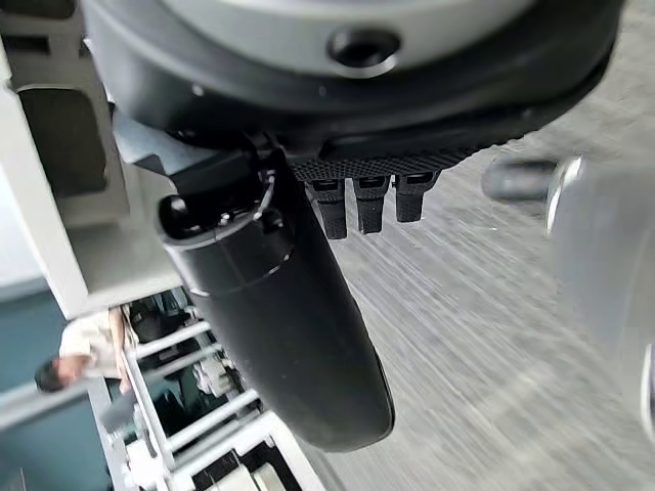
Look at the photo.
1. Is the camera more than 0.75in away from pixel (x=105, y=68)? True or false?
True.
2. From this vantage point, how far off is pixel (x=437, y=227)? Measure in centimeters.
72.7cm.
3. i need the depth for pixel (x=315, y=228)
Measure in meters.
0.074m.
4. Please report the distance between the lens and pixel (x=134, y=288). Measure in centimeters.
75.8cm.
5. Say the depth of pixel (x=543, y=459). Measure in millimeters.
673mm.
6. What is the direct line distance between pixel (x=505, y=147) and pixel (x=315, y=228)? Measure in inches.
24.8in.
